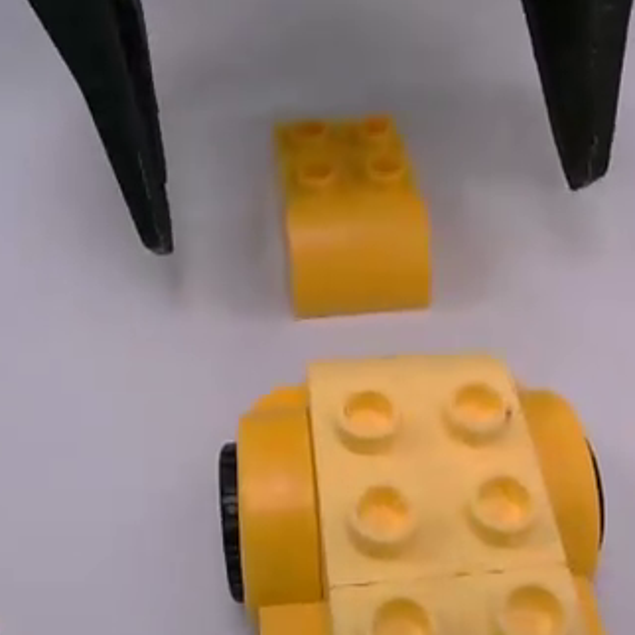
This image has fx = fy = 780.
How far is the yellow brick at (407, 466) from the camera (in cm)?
11.4
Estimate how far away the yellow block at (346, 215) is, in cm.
17.5
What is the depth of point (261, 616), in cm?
11.2
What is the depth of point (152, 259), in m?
0.191
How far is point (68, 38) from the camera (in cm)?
14.4
